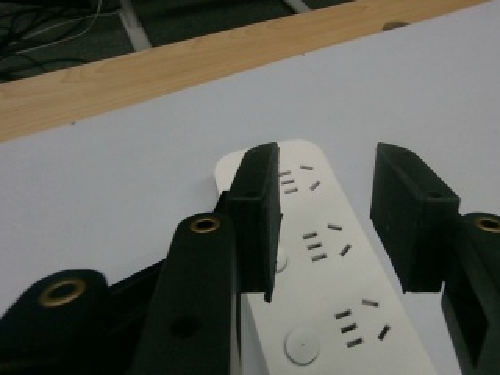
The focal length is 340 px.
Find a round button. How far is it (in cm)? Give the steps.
Location: (302, 341)
Edges: (286, 346), (319, 346)
Size in the image = 319 - 286 = 33 px
Actual size ≈ 1.4 cm
Depth = focal length × actual size / size in the image = 340 × 1.4 / 33 = 14.4 cm
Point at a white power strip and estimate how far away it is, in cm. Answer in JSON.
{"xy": [333, 327], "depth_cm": 14.9}
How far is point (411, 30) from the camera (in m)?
0.37
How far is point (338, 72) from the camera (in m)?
0.31
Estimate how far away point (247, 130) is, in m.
0.26
